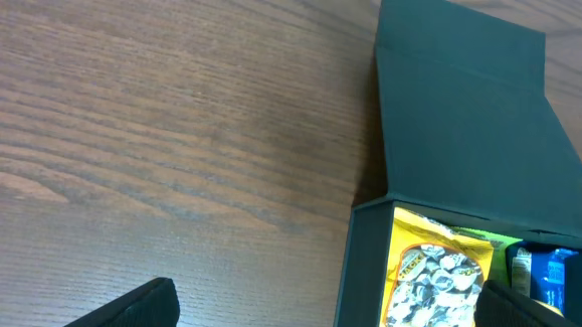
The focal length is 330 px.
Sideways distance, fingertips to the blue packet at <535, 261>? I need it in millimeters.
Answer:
182 right
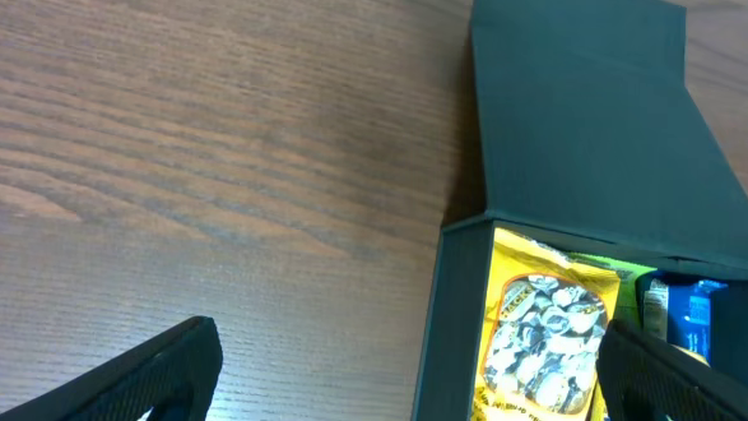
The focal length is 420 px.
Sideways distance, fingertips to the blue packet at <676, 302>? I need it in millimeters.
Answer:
182 right
